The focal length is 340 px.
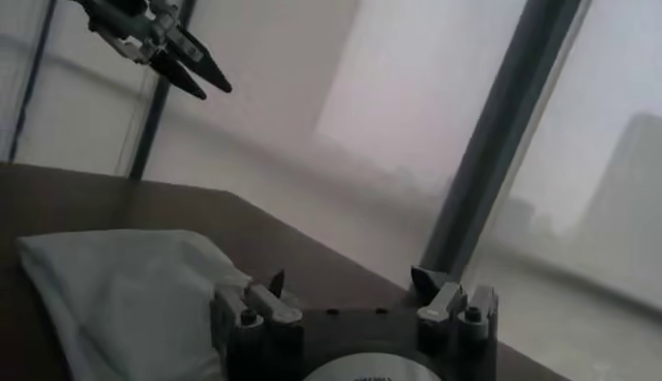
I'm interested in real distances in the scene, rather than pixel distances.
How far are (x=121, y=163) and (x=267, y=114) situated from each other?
75.8 cm

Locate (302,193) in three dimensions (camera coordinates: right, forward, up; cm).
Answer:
(-9.3, 102.5, 1.0)

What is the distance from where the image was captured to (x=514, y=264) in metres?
0.78

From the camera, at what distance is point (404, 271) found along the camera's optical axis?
34.57 inches

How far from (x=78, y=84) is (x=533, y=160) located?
1977mm

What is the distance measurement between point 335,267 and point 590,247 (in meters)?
0.55

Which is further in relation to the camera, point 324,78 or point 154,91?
point 154,91

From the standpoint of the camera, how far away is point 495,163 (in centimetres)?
81.0

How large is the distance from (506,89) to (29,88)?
7.818 ft

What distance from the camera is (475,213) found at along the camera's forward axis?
2.680 ft

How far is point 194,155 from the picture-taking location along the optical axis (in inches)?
48.54

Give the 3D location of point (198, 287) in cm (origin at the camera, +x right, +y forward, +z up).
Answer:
(-13.1, 32.9, -8.8)

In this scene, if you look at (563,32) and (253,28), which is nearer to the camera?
(563,32)

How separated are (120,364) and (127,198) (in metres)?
0.42

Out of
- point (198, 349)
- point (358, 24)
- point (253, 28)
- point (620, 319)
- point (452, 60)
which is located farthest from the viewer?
point (253, 28)

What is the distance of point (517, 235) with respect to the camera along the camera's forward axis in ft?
2.58

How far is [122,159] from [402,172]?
1196 millimetres

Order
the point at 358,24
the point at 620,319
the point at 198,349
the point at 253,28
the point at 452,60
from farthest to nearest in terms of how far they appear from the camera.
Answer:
the point at 253,28, the point at 358,24, the point at 452,60, the point at 620,319, the point at 198,349

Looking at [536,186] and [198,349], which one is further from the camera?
[536,186]

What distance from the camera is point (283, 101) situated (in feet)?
3.55

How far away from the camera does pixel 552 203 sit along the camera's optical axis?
2.496 feet

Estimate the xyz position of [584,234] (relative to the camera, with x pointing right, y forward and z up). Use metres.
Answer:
(0.544, 0.730, -0.082)

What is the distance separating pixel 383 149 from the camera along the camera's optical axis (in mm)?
932
